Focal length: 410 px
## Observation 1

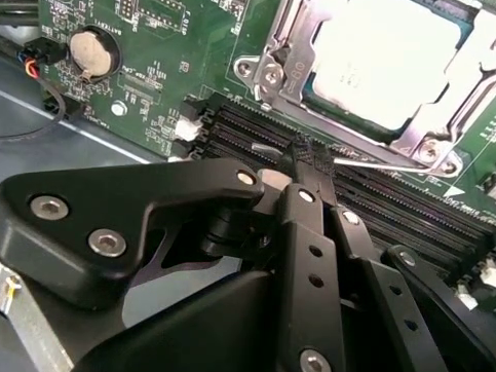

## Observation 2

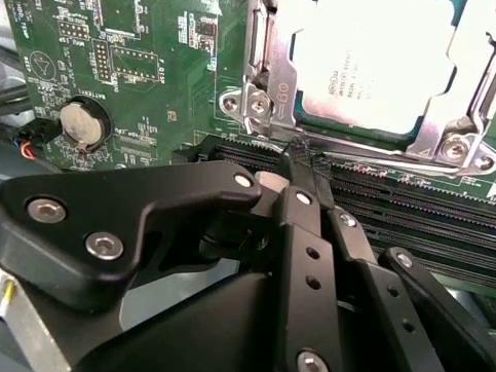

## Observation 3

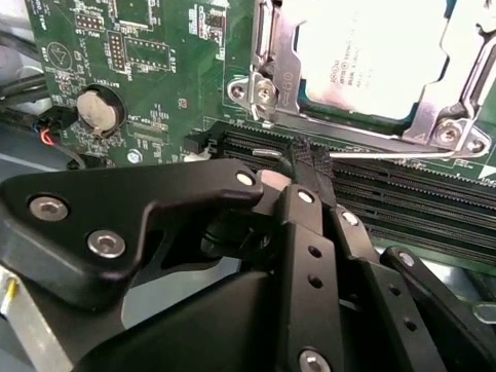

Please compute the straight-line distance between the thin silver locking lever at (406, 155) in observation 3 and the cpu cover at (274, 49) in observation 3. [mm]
65
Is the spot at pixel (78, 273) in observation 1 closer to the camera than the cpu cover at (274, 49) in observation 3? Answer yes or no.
Yes
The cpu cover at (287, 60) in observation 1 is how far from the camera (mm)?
155
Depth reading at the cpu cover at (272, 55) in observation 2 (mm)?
135
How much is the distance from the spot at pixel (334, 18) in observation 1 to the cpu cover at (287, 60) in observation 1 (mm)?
23
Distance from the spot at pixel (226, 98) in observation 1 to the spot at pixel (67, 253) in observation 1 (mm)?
124
